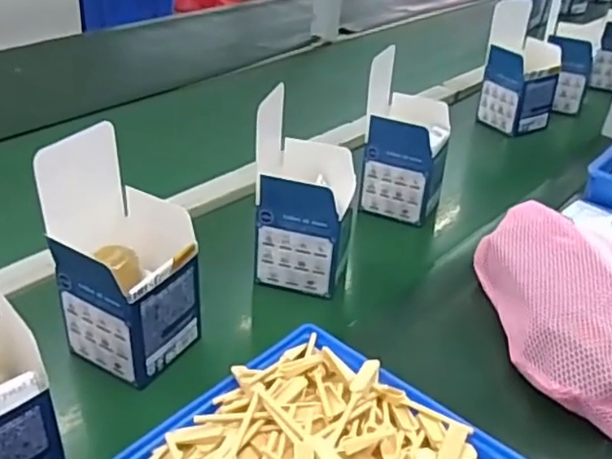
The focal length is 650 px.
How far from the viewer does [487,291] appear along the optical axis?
2.089 ft

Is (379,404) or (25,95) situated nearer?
(379,404)

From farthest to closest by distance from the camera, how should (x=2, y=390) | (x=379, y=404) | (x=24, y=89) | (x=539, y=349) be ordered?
(x=24, y=89), (x=539, y=349), (x=379, y=404), (x=2, y=390)

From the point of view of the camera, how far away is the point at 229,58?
1242 millimetres

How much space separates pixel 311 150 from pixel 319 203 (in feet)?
0.302

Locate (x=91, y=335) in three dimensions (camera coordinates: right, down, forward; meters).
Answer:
(-0.173, 0.086, 0.521)

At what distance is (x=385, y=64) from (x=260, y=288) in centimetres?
29.7

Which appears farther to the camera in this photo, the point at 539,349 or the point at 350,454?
the point at 539,349

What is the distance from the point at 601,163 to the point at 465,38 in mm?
624

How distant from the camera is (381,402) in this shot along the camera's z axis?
472 millimetres

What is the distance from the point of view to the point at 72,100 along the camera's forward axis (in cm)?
111.4

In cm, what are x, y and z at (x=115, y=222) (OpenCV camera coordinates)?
(-16.3, -0.6, 55.4)

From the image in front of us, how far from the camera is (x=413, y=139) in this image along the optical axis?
2.346ft

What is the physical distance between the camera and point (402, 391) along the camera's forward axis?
478mm

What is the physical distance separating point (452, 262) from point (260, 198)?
0.243m

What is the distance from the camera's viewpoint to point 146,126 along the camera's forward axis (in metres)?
1.190

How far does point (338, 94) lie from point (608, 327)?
2.998 ft

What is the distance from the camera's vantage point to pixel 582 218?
0.774 meters

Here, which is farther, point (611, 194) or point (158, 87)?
point (158, 87)

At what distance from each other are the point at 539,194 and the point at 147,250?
0.579 meters

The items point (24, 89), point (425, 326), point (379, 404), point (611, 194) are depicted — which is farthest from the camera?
point (24, 89)

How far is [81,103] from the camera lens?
3.692 feet

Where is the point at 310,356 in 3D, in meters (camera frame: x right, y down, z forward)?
(0.003, 0.099, 0.506)
